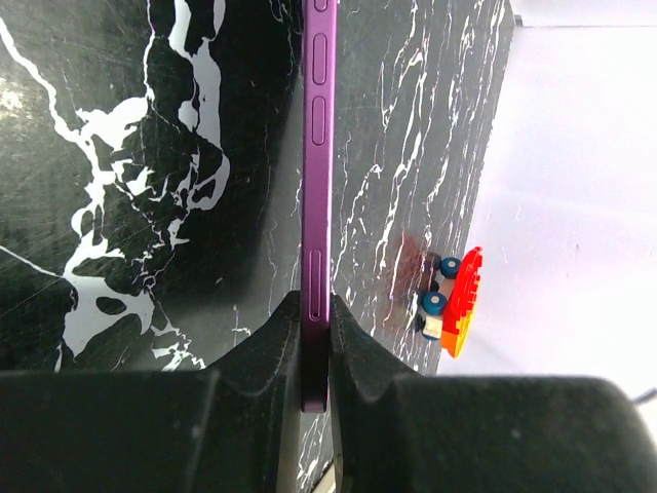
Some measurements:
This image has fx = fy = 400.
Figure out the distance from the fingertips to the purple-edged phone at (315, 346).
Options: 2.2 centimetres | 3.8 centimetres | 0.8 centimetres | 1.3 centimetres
3.8 centimetres
